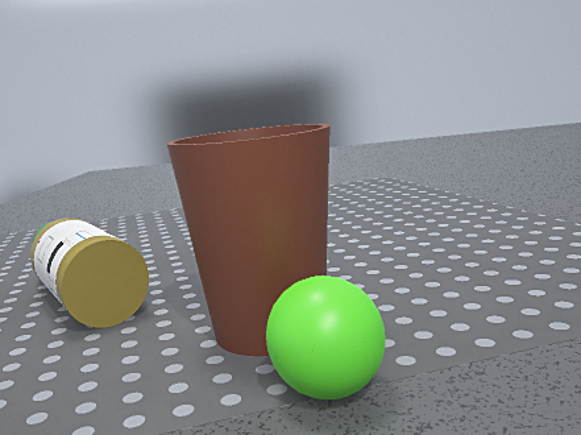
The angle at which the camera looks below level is 12 degrees.
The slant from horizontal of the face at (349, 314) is 51 degrees.
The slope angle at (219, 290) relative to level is 83 degrees.
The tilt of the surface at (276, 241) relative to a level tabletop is 83 degrees.
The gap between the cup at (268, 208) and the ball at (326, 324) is 14 mm.
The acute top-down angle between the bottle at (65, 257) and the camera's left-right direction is 56 degrees.
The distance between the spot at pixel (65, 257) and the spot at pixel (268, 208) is 126 mm.
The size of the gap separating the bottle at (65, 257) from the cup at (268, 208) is 44 mm.
